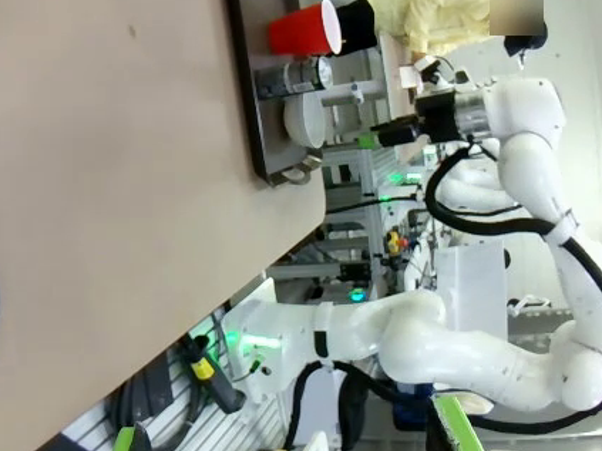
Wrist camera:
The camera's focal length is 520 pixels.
(1) the spot at pixel (110, 256) or the spot at pixel (255, 261) nearer to camera
Tell me briefly.
Solution: Closer: the spot at pixel (110, 256)
(2) the spot at pixel (66, 115) or the spot at pixel (3, 185) nearer to camera
Tell me briefly.
Solution: Closer: the spot at pixel (3, 185)
(3) the spot at pixel (393, 268) or the spot at pixel (581, 141) nearer to camera
Tell me briefly.
Solution: Closer: the spot at pixel (393, 268)
(4) Give the depth of the spot at pixel (171, 302) relative to the camera. Report lengths in cm. Tell me briefly.
Solution: 67.9 cm from the camera.
(5) Kindly provide the distance between the spot at pixel (3, 185) and the spot at pixel (171, 302). Report lengths in cm. Tell me briefly.
Solution: Around 32.5 cm, point to point.
